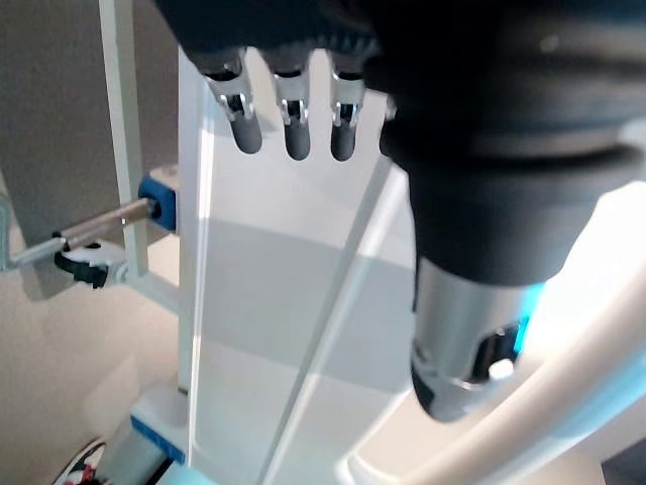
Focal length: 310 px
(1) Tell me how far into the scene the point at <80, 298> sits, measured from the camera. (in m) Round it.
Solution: The point at <80, 298> sits about 0.63 m away.
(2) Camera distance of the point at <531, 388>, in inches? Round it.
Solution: It's 8 in away.
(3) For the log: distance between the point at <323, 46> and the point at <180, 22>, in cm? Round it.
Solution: The distance is about 4 cm.
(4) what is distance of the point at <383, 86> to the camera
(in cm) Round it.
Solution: Roughly 6 cm.
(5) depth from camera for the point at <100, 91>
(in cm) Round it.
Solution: Around 51 cm.
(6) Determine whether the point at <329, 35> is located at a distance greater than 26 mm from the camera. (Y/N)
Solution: Y
